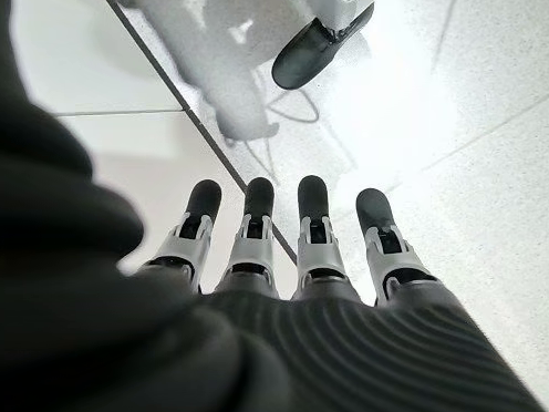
Between the spot at 535,328 and the spot at 424,70, what's closest to the camera? -> spot at 424,70
Find the depth of the spot at 413,225. Measure in cm. -> 59.8
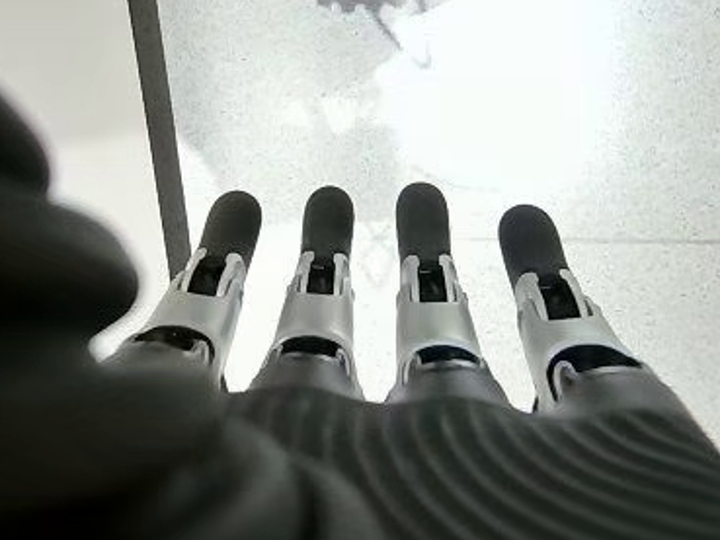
Find the depth of the spot at 644,201. Measure in cm. -> 59.6
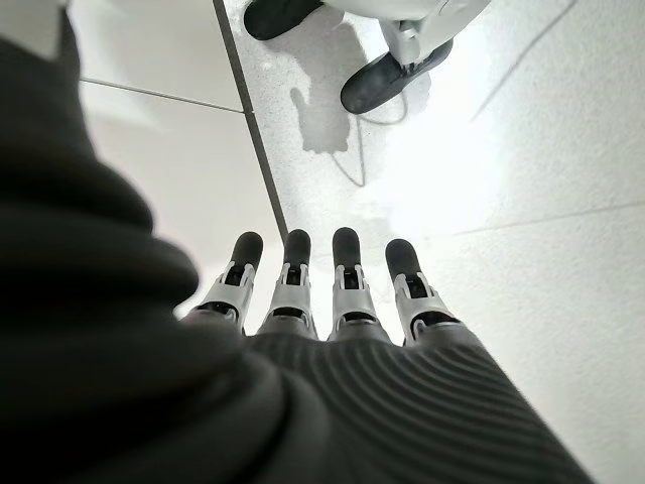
Find the depth of the spot at 315,111. Measure in cm. -> 56.5
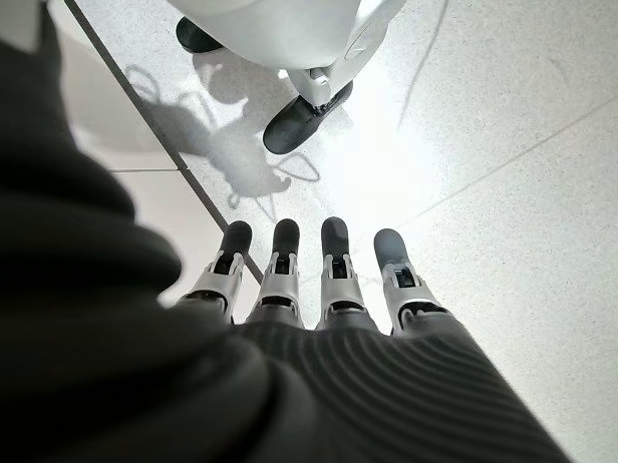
Find the depth of the spot at 199,65. Measure in cm. -> 53.6
